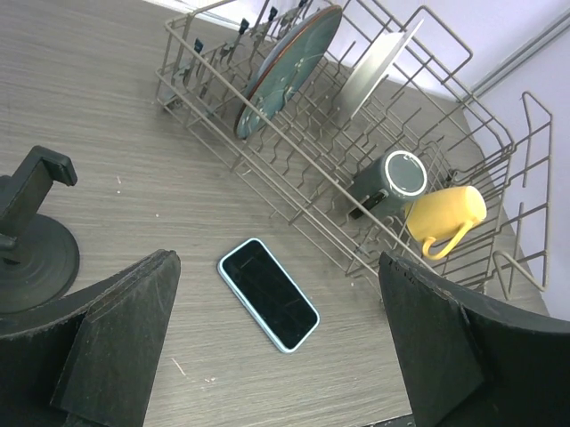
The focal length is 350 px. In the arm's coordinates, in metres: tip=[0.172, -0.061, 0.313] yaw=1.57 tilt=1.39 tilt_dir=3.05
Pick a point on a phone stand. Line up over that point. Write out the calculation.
Phone stand: pixel (31, 240)
Spot straight below the gripper: (163, 349)
Offset right in the picture ≈ -0.151 m
Offset up in the picture ≈ 0.096 m
Picture right, in the arm's axes = (cos(yaw), sin(yaw)) = (cos(1.57), sin(1.57)) = (0.001, 1.000)
Picture up, in the arm's axes = (-sin(yaw), cos(yaw)) = (-1.000, 0.001)
Move = offset right × picture right + offset up × picture up = -0.151 × (0.001, 1.000) + 0.096 × (-1.000, 0.001) = (-0.096, -0.151) m
New position = tip + move = (0.172, -0.061) + (-0.096, -0.151) = (0.076, -0.212) m
Distance to move = √((-0.096)² + (-0.151)²) = 0.179 m
Lined up before moving (within 0.02 m)? 0.179 ≥ 0.02, so no
